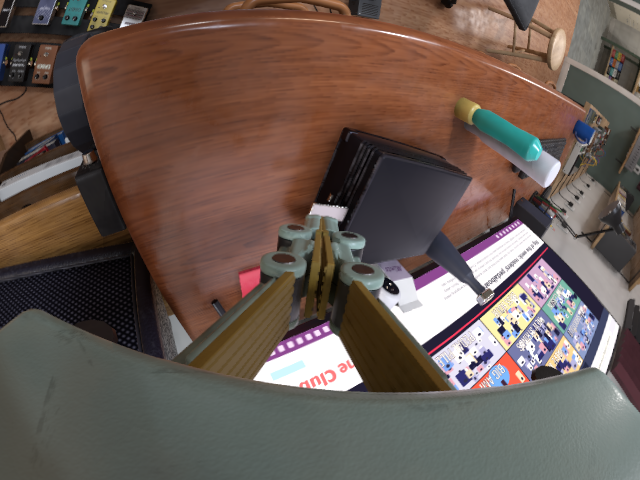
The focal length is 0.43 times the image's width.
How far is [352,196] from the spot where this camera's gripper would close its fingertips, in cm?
10.6

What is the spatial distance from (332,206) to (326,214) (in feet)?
0.036

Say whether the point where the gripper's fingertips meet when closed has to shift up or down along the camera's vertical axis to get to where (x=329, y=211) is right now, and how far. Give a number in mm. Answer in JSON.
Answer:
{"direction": "up", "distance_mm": 33}

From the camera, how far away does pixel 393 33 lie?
0.234 m

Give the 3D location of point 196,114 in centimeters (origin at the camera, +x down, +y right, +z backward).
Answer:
(-10.8, -10.7, -20.5)

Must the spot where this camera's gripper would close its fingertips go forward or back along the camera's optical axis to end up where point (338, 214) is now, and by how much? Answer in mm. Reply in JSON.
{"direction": "forward", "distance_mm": 93}

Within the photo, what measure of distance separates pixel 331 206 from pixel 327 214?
0.034 feet

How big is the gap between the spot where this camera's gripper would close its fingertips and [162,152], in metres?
0.162

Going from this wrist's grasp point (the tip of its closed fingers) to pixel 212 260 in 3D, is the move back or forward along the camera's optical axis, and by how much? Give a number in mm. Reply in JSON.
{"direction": "forward", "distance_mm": 128}

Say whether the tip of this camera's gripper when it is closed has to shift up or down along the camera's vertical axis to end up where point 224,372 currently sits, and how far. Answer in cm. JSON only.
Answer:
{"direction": "down", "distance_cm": 3.4}

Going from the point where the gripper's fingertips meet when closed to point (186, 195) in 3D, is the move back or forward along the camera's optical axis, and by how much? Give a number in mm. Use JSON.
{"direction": "forward", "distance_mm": 52}

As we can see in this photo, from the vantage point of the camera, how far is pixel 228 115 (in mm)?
221

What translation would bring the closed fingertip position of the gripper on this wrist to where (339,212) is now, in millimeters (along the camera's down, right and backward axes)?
(-32, 21, -91)

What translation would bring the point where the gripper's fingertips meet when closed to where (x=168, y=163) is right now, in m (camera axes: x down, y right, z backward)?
(-0.073, -0.138, -0.021)

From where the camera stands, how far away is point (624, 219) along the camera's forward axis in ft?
4.675

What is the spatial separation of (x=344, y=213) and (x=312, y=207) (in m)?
0.039

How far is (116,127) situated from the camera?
6.77 inches

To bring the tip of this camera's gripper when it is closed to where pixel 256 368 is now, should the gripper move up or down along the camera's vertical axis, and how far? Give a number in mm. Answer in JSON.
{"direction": "down", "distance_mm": 45}

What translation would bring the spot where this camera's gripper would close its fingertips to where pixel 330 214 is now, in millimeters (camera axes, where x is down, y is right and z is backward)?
(-30, 12, -89)

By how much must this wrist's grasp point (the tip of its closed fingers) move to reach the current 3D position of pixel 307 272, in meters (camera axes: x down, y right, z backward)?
(0.015, -0.006, 0.052)
